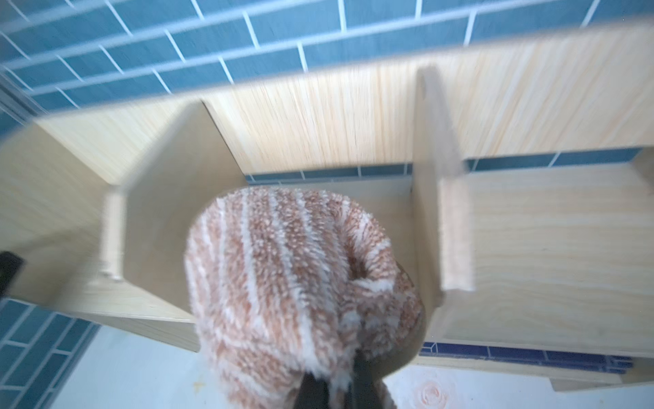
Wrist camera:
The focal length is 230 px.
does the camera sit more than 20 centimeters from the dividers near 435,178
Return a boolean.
False
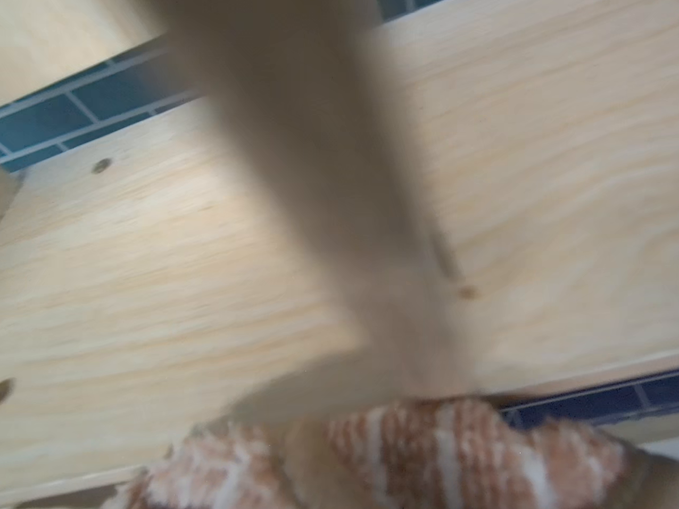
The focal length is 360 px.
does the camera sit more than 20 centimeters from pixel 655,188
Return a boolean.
False
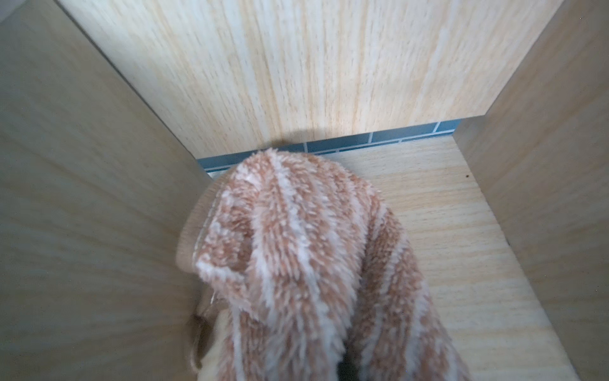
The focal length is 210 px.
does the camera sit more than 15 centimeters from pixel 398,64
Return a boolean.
False
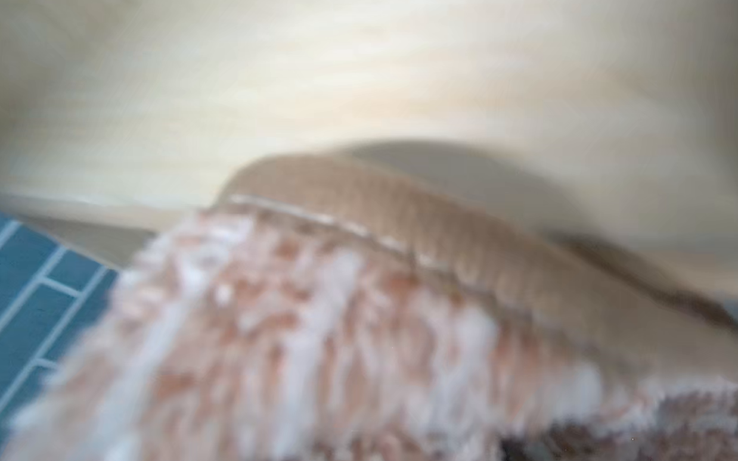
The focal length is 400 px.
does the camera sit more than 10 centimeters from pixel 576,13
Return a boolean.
False
